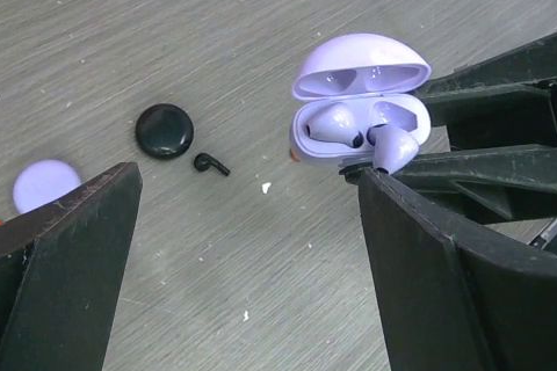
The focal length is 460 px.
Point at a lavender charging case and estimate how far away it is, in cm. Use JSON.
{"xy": [363, 71], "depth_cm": 14.8}
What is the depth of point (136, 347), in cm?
33.8
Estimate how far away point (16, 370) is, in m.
0.075
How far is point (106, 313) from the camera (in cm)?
11.6
